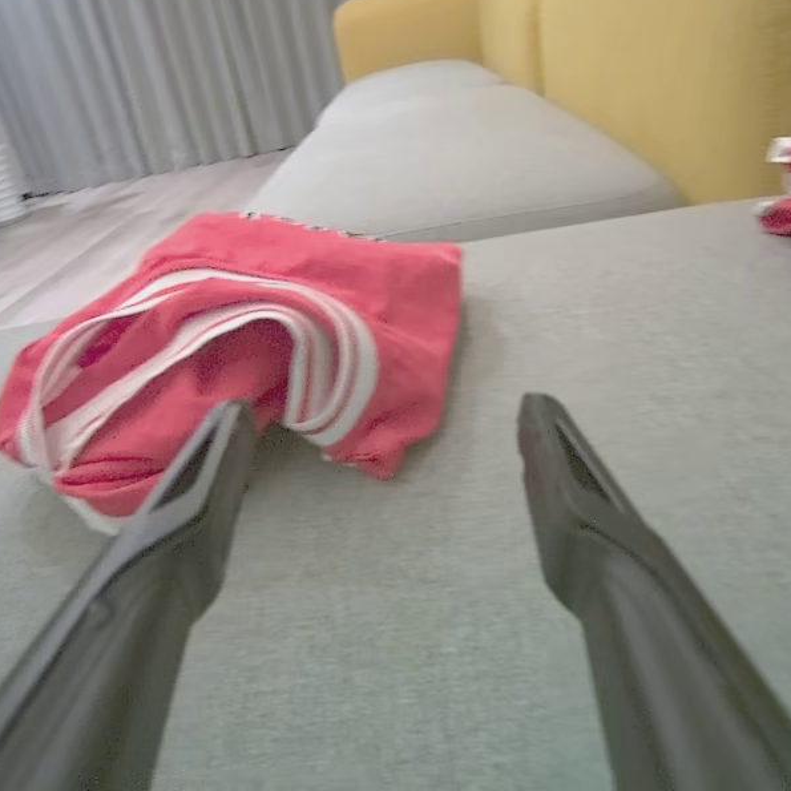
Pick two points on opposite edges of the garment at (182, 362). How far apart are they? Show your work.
Actual size ≈ 19.9 cm
Endpoints: (3, 388), (456, 323)
Size in the image = √((456 − 3)² + (388 − 323)²) = 458 px
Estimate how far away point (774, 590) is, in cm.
19.5
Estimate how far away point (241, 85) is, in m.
3.675
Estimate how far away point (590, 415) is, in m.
0.274
